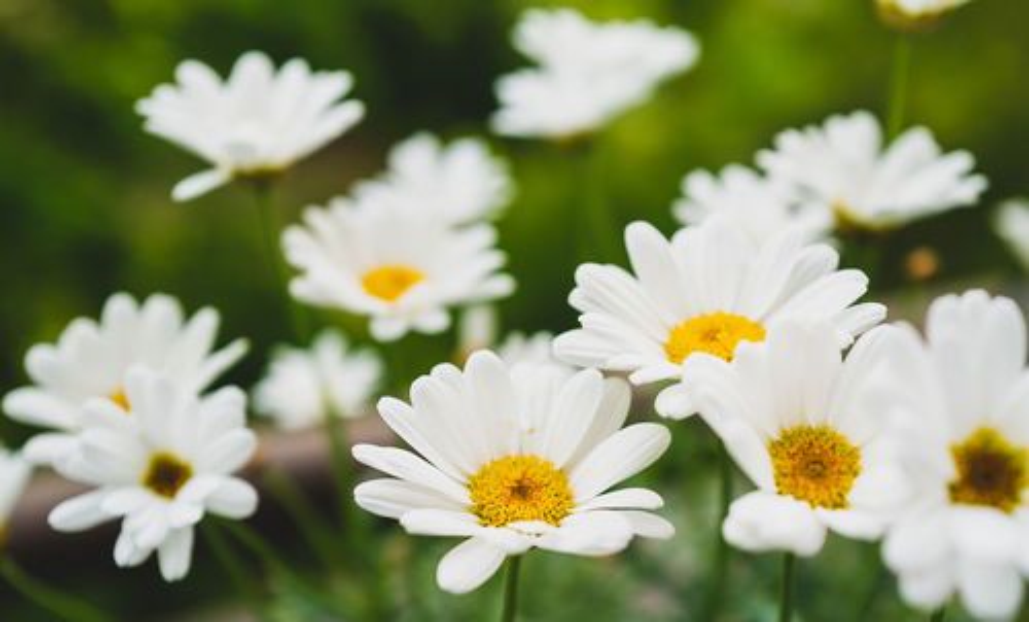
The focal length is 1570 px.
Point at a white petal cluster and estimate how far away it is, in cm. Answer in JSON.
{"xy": [499, 433], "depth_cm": 20.6}
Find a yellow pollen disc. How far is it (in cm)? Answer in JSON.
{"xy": [519, 491], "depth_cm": 20.5}
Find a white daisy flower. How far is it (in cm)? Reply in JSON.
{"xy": [706, 301], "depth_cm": 21.8}
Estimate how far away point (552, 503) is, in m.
0.203
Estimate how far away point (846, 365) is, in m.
0.195
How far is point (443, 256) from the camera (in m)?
0.273
